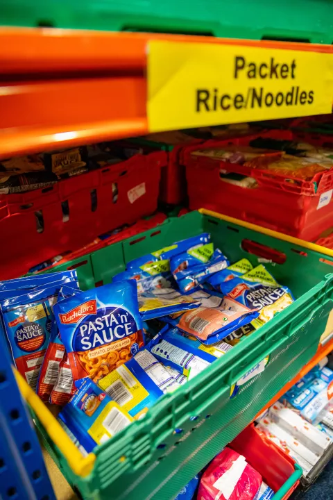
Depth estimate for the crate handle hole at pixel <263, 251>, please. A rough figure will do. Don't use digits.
one hundred two centimetres
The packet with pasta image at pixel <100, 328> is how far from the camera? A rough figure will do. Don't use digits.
seventy centimetres
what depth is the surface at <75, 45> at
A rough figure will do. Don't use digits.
thirty-nine centimetres
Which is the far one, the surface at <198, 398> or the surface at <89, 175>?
the surface at <89, 175>
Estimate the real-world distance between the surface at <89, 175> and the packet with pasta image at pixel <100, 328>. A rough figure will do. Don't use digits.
thirty-four centimetres
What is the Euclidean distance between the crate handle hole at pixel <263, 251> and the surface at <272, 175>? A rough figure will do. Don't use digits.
eighteen centimetres
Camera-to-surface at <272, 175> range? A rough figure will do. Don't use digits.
ninety-one centimetres
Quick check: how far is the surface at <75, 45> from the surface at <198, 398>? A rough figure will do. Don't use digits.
forty centimetres
